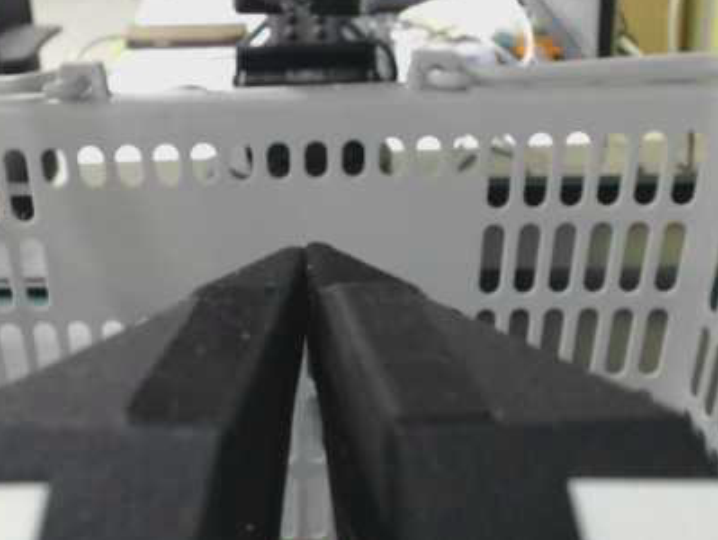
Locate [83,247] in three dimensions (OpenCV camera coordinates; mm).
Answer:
(-98, -8, 410)

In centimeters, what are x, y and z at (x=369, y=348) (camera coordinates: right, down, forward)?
(0.1, 0.7, 10.7)

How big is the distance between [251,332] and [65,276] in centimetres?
31.7

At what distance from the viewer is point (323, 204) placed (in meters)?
0.408

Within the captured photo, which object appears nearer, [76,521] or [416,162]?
[76,521]

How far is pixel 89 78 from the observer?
379 millimetres

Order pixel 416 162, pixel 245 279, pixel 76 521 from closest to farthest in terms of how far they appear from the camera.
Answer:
pixel 76 521, pixel 245 279, pixel 416 162

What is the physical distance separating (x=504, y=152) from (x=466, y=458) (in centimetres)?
33.5

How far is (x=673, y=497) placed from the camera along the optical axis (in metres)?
0.080

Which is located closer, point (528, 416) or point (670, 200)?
point (528, 416)

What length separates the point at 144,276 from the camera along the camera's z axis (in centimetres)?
41.9

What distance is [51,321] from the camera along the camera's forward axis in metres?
0.422

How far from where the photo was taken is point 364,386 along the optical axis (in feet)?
0.328

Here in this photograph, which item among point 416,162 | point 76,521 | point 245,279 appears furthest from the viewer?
point 416,162

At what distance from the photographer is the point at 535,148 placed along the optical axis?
40.4 cm

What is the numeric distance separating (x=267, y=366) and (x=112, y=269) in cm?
31.6

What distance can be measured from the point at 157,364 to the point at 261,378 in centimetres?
1.1

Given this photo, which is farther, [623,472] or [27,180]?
[27,180]

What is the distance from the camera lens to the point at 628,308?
442 mm

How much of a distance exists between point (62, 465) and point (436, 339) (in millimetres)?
40

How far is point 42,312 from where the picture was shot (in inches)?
16.60

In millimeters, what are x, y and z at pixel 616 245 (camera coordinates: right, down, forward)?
(91, -9, 421)
